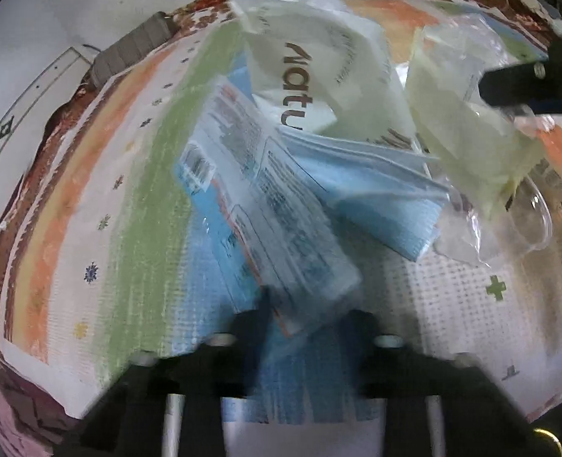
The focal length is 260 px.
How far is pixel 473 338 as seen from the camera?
0.336ft

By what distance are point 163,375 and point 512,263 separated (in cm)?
19.4

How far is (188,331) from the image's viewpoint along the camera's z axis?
0.508 feet

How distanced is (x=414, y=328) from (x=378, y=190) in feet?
0.254

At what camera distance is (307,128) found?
12.5 centimetres

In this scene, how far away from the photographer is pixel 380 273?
13.8cm

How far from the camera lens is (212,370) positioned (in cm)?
6.8

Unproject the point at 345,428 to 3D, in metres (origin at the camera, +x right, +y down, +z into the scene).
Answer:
(0.032, 0.109, 0.104)

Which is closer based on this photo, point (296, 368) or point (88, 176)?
point (296, 368)

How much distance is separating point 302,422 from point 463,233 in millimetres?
151

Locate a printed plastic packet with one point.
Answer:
(267, 211)

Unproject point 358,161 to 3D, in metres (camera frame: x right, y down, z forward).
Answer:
(0.037, -0.032, 0.116)

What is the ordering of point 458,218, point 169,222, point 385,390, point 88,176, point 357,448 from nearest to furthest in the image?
point 385,390, point 357,448, point 458,218, point 169,222, point 88,176

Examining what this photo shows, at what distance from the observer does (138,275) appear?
18.9cm

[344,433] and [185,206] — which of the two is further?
[185,206]

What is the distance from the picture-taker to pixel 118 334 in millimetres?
167

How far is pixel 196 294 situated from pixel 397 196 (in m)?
0.141

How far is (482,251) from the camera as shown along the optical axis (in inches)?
4.84
